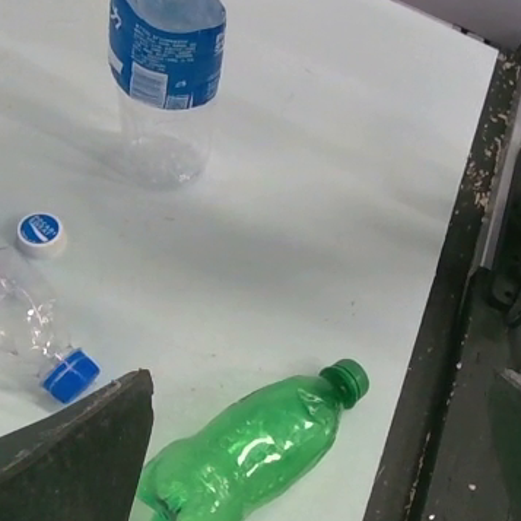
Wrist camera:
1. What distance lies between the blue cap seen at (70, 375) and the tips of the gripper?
9.7 inches
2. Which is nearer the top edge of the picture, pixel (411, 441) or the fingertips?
the fingertips
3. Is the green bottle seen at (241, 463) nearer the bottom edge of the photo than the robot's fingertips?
yes
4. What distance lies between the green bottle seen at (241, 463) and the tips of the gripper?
7.0 inches
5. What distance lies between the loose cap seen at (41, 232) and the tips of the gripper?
12.6 inches
